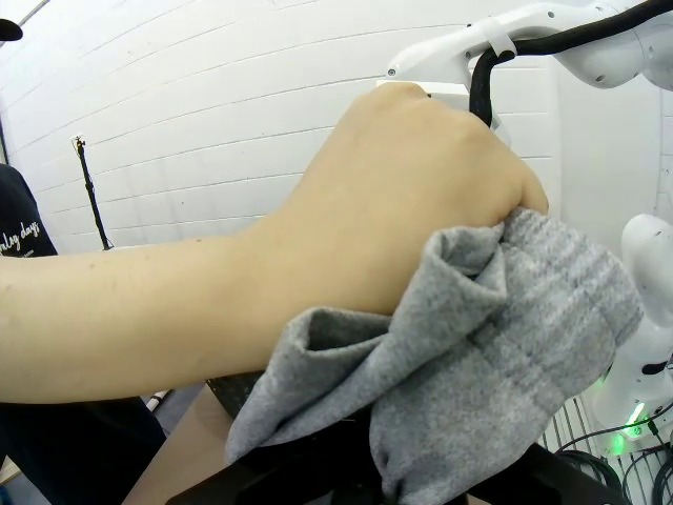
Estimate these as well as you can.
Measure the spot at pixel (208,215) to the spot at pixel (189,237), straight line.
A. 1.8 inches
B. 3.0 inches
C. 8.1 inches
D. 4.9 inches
C
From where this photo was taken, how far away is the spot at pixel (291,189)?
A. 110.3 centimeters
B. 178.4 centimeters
B
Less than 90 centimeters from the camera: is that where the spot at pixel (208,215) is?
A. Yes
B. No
B
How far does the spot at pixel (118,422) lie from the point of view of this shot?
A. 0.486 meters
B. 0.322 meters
A
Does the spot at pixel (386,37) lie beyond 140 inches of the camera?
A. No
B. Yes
A
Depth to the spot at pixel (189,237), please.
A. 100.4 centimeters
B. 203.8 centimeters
B
